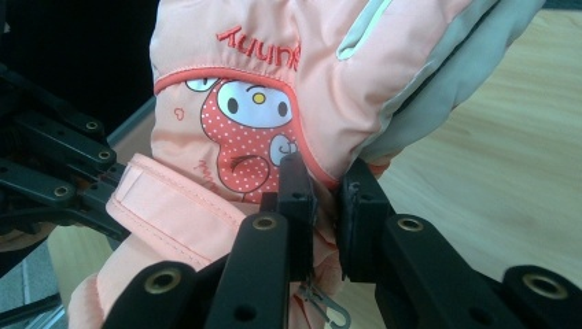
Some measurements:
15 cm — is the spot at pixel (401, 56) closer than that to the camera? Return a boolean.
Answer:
True
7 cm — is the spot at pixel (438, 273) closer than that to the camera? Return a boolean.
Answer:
True
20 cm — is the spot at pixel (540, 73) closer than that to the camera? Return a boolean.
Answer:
False
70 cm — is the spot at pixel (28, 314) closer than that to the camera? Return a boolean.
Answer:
False
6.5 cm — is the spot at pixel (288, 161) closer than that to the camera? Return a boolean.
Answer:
False
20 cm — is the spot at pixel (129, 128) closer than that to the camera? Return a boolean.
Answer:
False
